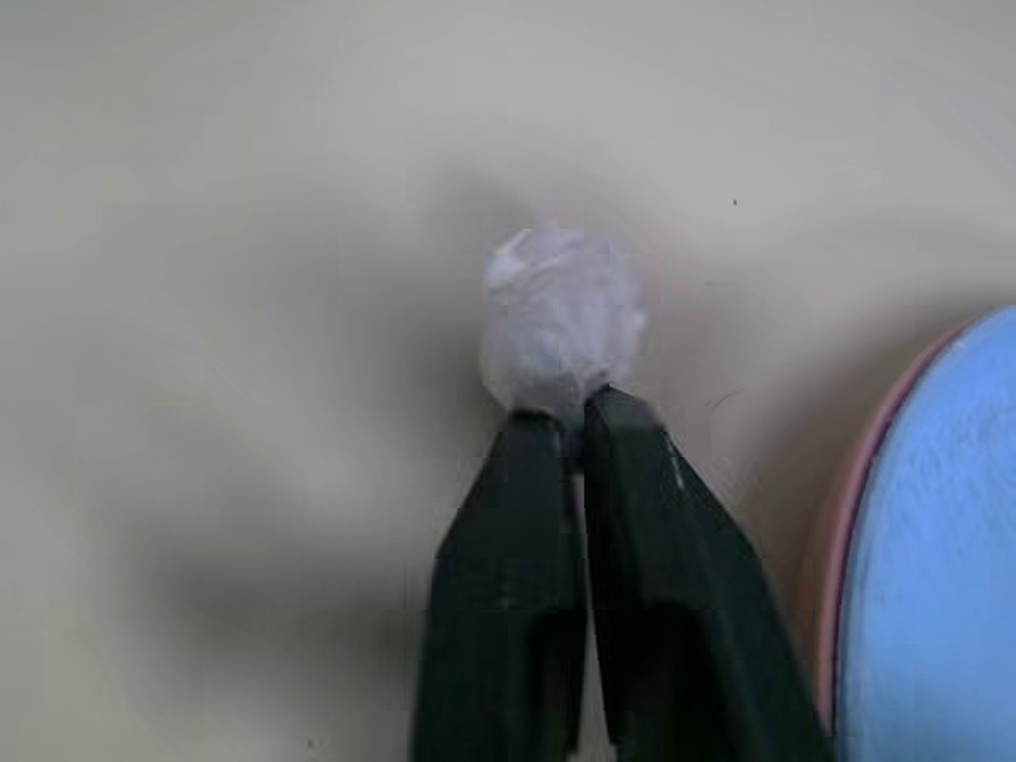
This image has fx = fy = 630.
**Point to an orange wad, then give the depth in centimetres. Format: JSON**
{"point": null, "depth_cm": null}

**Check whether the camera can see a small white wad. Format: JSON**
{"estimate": true}

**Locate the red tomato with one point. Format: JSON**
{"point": null}

